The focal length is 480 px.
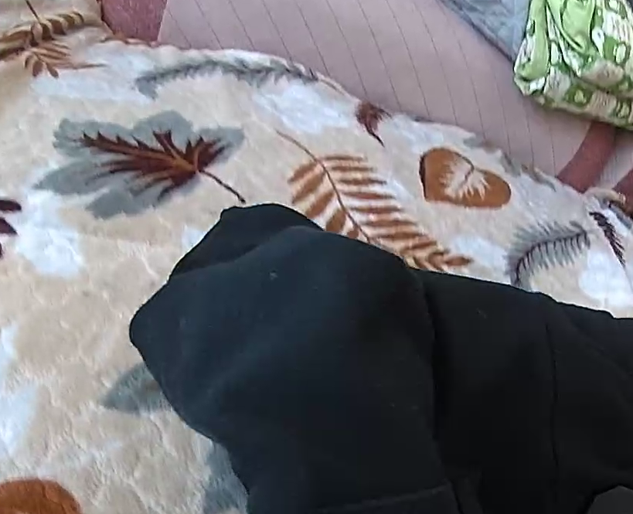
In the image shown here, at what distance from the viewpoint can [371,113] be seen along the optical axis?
55.3 centimetres

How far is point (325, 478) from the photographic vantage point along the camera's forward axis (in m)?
0.07

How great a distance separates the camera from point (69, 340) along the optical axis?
213 mm

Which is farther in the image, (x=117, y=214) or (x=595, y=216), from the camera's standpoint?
(x=595, y=216)

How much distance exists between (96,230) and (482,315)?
23.2cm

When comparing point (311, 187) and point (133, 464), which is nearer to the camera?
point (133, 464)

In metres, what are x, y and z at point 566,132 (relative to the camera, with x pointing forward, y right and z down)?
(0.649, 0.373, -0.212)

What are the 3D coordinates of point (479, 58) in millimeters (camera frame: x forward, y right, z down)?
(579, 205, -279)

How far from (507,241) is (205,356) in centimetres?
41.7

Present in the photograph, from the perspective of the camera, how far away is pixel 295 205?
0.36 m

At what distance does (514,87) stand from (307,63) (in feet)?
0.93

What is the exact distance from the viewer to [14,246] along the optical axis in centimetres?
23.6

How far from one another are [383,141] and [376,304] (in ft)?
1.38

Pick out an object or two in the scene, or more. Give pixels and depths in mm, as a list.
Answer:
- black knit pants (382, 405): 83 mm

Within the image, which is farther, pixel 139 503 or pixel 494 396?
pixel 139 503

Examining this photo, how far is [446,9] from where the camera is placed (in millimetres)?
553

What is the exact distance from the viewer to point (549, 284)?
43.3cm

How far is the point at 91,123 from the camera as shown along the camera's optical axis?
33.9cm
